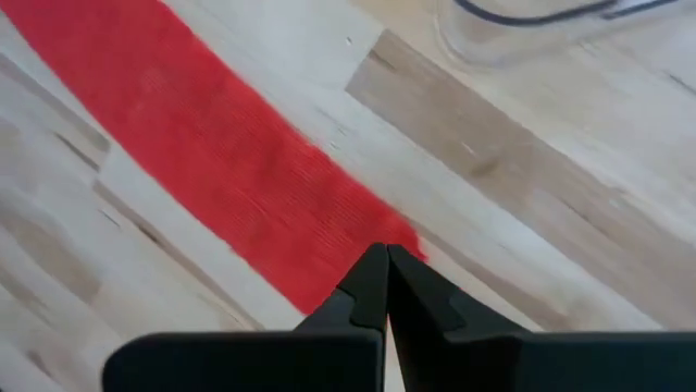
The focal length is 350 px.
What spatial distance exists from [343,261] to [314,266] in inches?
0.81

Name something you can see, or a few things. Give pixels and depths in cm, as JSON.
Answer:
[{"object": "flat strip", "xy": [218, 163], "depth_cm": 24.7}]

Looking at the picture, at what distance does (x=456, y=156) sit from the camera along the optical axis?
0.701ft

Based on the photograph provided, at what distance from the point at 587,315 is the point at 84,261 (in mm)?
370

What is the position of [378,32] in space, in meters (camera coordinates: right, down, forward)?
(0.015, -0.101, 0.213)

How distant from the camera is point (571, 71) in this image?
19.5cm

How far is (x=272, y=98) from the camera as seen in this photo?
233 millimetres

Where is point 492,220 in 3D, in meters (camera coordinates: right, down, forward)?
(0.084, 0.014, 0.214)

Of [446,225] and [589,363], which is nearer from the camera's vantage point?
[589,363]

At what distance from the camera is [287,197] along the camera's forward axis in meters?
0.239

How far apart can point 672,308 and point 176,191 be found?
326 mm

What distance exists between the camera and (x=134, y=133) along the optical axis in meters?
0.258

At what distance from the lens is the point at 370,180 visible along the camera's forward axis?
226 millimetres

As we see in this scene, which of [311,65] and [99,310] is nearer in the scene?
[311,65]

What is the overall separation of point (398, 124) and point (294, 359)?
19.6cm

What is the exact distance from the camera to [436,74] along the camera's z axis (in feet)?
0.687

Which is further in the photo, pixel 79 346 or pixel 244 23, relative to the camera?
pixel 79 346

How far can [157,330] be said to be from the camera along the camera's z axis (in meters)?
0.279
